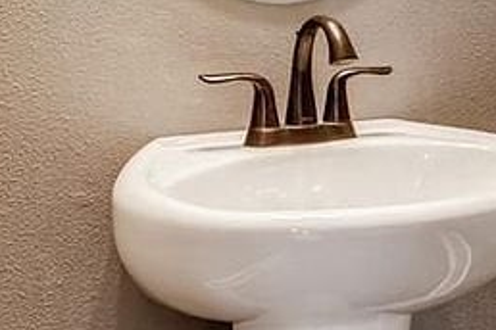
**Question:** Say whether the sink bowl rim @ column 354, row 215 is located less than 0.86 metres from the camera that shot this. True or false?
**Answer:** False

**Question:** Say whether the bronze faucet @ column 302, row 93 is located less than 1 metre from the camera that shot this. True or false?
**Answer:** False

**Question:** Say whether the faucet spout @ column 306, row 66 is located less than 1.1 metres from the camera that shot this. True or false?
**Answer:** False

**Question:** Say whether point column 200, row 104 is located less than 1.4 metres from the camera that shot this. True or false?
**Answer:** False

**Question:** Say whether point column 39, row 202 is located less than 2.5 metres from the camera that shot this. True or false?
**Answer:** True

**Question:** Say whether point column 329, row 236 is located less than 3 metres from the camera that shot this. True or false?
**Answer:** True

